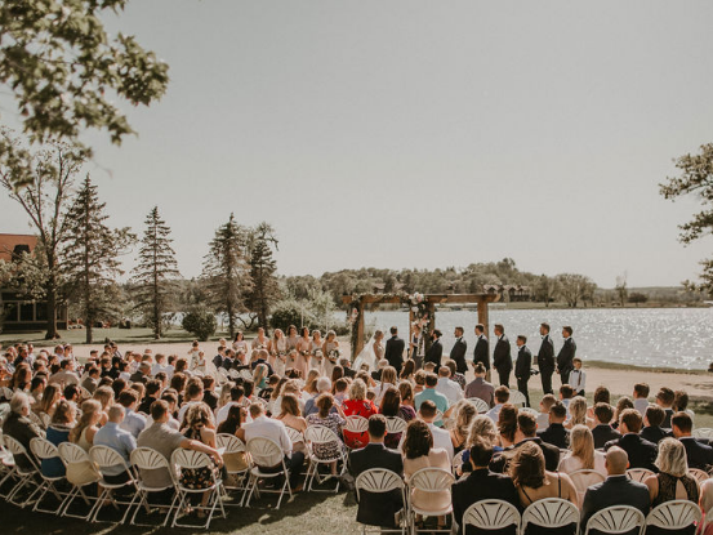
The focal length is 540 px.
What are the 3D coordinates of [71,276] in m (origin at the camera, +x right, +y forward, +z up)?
(-19.44, 38.91, -0.70)

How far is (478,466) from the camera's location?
191 inches

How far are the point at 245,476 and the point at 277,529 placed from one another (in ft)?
4.55

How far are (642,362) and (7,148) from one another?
3501 centimetres

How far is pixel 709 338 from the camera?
66864 mm

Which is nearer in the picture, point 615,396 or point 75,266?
point 615,396

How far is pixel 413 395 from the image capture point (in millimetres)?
8347

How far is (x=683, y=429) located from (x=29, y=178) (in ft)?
22.4

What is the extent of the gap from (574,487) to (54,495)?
23.2 ft

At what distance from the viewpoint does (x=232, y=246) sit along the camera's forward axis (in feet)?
156

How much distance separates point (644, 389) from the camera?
308 inches

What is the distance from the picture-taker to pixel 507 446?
5812 mm

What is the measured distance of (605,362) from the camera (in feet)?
76.6

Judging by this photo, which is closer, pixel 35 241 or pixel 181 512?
pixel 181 512

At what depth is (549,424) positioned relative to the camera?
6306mm

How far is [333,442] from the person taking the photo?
7397mm

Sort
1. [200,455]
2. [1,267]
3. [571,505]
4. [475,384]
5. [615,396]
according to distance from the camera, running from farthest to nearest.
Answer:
1. [1,267]
2. [615,396]
3. [475,384]
4. [200,455]
5. [571,505]

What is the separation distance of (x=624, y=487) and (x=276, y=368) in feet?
39.2

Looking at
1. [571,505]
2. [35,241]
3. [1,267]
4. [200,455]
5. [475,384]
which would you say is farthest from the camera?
[35,241]

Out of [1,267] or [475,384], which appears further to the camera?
[1,267]

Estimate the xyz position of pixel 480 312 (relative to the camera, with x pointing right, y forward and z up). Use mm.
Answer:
(4058, 17304, -1486)

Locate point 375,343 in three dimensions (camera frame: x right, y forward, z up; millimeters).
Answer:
(584, 15402, -2195)

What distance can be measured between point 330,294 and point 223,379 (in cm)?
2591
